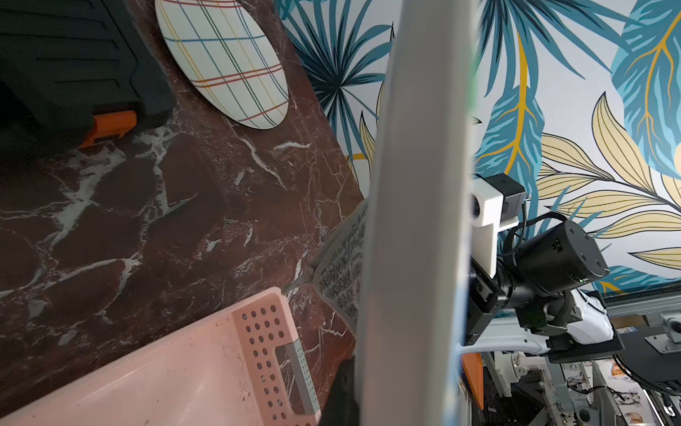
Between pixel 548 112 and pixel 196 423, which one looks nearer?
pixel 196 423

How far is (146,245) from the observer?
348mm

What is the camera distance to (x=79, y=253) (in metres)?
0.30

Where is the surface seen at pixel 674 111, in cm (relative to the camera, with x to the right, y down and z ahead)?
(65.6, -18.6, 52.6)

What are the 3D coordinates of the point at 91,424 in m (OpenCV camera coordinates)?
(-0.201, 0.161, 0.273)

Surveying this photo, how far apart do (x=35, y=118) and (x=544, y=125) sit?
0.79 meters

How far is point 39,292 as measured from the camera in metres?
0.27

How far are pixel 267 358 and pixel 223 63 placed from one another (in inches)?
17.03

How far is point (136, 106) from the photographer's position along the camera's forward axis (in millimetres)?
303

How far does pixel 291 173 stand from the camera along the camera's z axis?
59.1 centimetres

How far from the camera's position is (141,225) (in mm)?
349

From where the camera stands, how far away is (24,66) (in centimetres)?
23.6

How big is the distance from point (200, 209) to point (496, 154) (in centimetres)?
63.2

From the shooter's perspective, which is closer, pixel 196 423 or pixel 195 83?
pixel 196 423

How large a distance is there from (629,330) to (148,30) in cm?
112.6

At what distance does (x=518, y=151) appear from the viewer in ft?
2.19

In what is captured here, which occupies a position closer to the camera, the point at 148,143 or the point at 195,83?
the point at 148,143

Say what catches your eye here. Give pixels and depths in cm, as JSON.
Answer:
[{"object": "plate", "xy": [222, 51], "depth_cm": 52.0}, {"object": "black case", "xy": [29, 24], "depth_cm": 24.7}]
